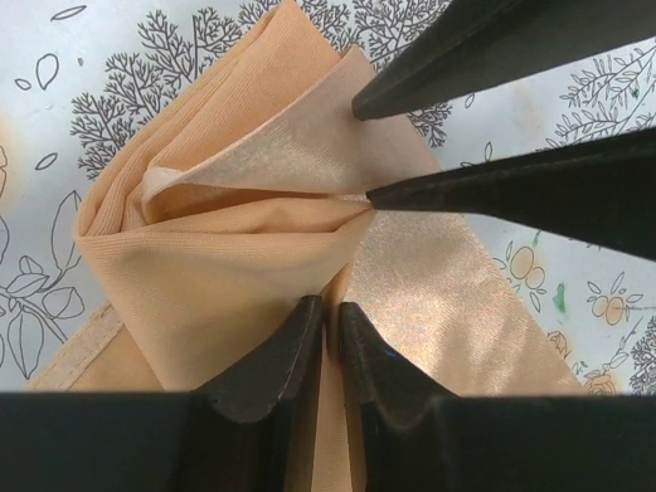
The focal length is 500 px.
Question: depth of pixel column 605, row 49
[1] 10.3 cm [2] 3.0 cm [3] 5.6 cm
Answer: 1

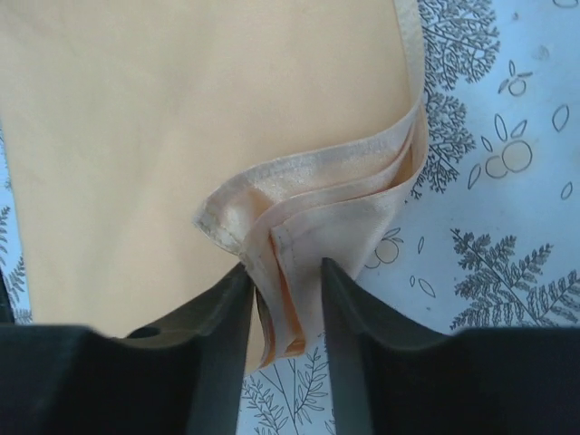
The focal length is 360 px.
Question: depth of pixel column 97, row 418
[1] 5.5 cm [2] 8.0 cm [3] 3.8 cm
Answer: 3

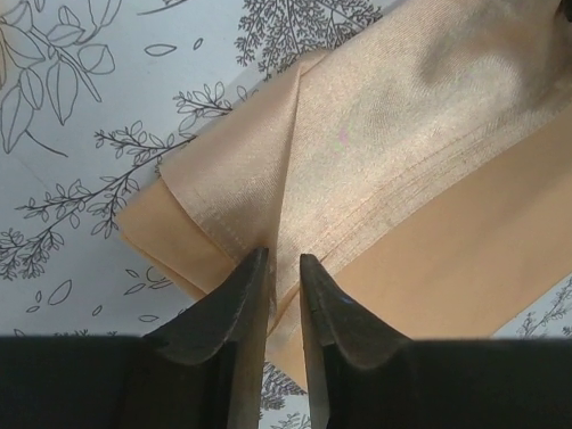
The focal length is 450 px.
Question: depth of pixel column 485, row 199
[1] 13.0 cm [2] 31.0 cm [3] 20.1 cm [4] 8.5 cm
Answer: 3

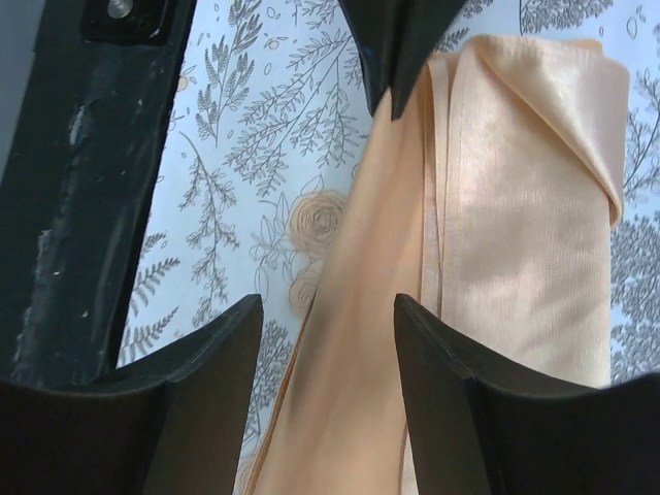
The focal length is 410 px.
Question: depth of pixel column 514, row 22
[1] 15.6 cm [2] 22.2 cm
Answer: 2

